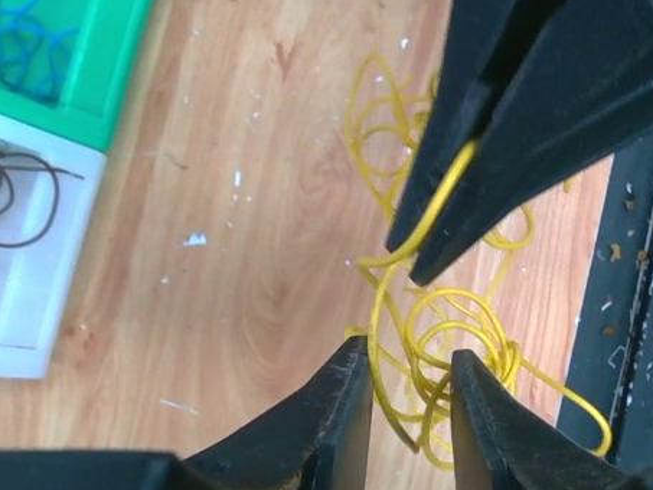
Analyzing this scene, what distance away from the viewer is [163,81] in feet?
1.236

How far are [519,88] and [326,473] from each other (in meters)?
0.069

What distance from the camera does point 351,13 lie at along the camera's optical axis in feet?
1.228

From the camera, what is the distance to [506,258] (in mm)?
349

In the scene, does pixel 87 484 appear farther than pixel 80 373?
No

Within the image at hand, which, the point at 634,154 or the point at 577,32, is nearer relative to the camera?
the point at 577,32

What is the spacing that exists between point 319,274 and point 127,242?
0.109m

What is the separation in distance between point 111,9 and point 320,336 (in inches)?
7.92

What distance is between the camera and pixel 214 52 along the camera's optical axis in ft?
1.236

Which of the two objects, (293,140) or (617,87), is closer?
(617,87)

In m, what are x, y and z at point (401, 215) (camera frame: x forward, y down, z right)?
(0.129, -0.006, 0.016)

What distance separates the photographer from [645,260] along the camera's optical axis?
0.352 m

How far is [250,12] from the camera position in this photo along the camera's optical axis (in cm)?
37.8

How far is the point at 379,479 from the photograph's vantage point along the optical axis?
0.345 m

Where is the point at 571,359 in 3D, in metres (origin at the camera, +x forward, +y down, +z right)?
(0.348, 0.067, 0.144)

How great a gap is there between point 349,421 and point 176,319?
27.7cm

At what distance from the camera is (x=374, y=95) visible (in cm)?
36.9

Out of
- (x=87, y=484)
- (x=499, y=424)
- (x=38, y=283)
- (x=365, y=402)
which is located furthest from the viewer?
(x=38, y=283)

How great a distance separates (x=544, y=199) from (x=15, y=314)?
0.287m

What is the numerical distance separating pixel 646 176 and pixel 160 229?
0.287 meters

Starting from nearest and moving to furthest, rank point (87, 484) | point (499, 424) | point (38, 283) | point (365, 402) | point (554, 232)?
point (87, 484) < point (499, 424) < point (365, 402) < point (38, 283) < point (554, 232)

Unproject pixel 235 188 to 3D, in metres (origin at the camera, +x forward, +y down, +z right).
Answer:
(0.368, -0.032, -0.050)

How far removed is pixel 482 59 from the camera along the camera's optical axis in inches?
4.11
